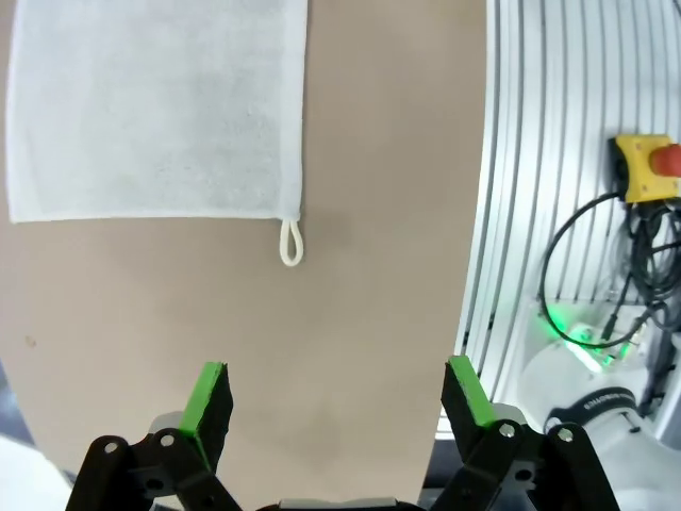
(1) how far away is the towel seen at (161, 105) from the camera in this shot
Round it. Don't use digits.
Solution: twenty-eight centimetres
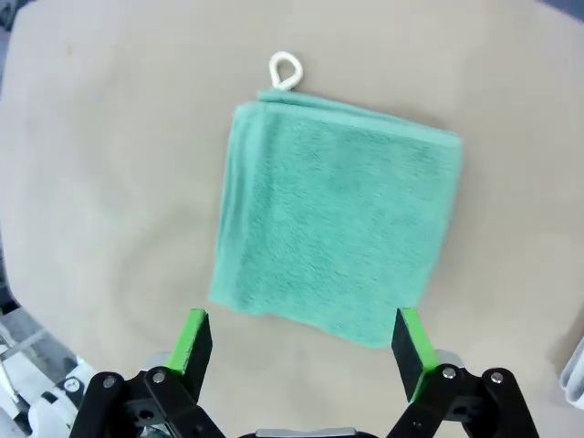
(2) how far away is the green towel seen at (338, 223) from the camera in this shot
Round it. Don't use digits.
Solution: twenty-five centimetres
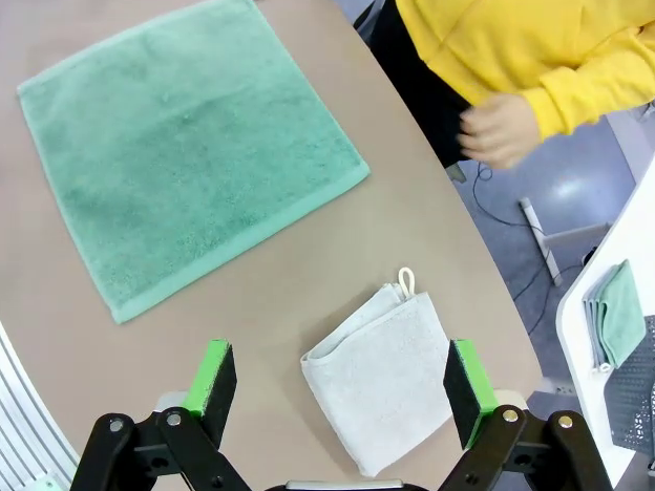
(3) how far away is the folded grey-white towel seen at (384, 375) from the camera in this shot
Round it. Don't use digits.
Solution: forty-two centimetres
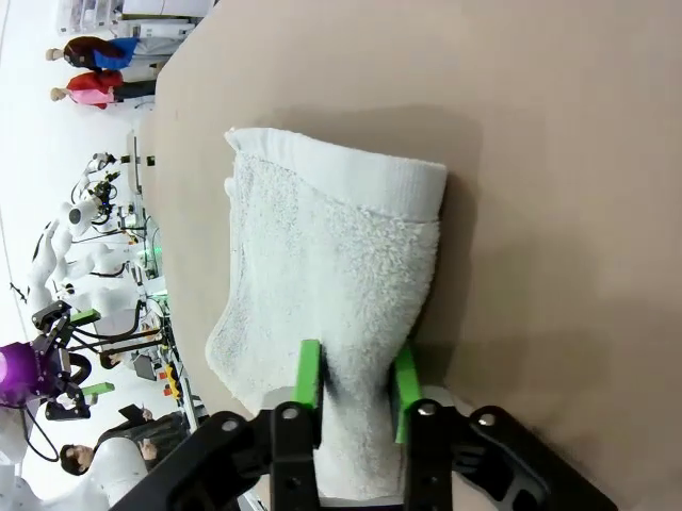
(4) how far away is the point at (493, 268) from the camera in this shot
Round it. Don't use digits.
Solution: twelve centimetres
